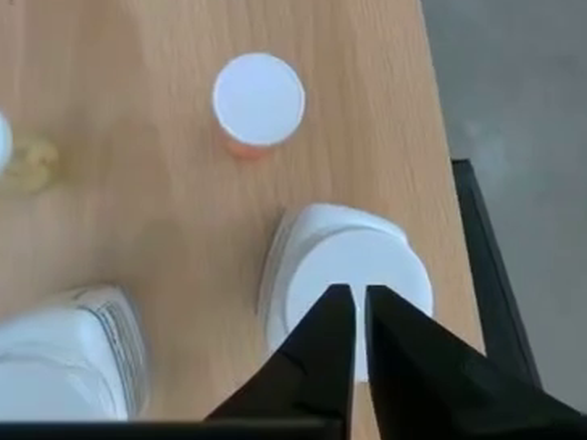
Seen from the camera, the spot at 549,123 lies at a depth of 52.3 in.
Along the camera's viewing axis, the spot at 142,240 is 8.1 in out.
Measured from the camera, the spot at 26,42 is 7.8 in away.
The photo places the spot at 303,189 at a depth of 8.4 in.
Seen from the camera, the spot at 568,78 lies further off than the spot at 407,81 by about 44.1 in.
The photo places the spot at 421,360 at a depth of 2.8 in.
